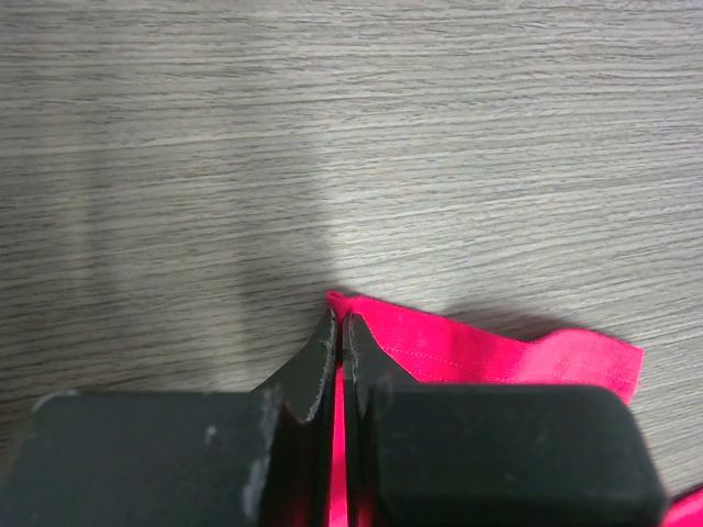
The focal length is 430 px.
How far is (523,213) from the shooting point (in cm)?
16.5

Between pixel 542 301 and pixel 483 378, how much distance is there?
1.60 inches

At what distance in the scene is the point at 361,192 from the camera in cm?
14.7

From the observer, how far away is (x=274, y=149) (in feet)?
0.447

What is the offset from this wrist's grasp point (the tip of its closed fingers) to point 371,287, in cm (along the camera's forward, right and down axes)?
(0.6, 1.0, -1.1)

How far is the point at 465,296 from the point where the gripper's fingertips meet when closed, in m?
0.050

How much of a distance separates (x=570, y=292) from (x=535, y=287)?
0.060ft

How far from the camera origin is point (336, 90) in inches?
5.42

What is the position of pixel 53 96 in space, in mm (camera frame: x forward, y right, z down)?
(118, -83, -47)

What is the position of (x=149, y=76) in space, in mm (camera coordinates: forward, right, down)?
(123, -58, -55)

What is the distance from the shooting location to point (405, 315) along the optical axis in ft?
0.516

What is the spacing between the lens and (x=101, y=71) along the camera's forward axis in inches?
4.72

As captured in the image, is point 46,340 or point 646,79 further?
point 646,79

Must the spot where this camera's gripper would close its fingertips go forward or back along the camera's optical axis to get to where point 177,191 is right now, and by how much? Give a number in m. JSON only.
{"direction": "back", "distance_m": 0.018}

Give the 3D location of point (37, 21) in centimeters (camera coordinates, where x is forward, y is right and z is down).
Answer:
(11.4, -8.4, -6.5)

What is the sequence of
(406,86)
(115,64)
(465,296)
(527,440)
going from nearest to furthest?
(527,440), (115,64), (406,86), (465,296)

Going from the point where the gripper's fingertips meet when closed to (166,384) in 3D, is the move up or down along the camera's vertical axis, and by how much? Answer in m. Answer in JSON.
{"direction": "down", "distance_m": 0.021}

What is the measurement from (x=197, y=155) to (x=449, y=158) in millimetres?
85

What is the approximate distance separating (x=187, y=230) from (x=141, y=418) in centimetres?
11.1

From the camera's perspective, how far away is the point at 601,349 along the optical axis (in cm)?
18.3

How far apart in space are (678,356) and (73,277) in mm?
256

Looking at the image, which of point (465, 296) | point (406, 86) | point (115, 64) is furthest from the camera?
point (465, 296)

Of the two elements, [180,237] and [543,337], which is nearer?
[180,237]

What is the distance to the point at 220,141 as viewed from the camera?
0.132 m

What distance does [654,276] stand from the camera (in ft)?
0.623

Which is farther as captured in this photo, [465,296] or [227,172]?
[465,296]

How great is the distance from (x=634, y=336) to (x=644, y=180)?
7.0 centimetres
